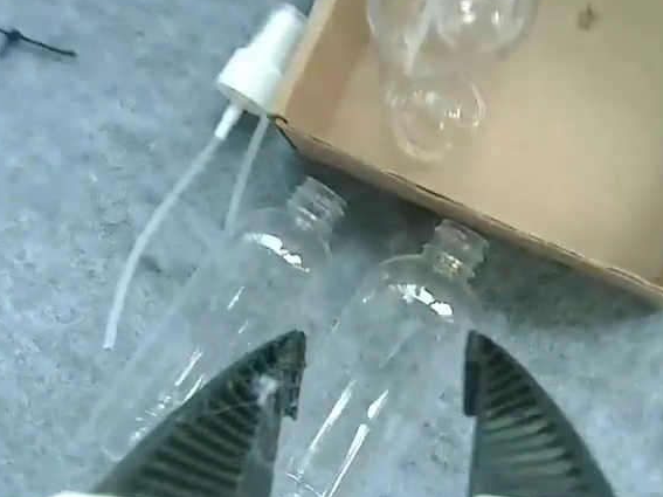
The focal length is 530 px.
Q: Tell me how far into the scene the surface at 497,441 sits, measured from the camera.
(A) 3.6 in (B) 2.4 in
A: (A)
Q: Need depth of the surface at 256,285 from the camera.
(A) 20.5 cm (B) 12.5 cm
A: (A)
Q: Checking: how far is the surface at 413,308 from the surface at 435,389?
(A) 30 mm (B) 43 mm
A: (A)
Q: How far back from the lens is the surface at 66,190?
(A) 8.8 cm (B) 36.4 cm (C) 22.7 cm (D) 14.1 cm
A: (C)
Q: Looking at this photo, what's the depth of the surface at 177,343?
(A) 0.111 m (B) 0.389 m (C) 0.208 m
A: (C)
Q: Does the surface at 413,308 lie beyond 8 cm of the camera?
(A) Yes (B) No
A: (A)
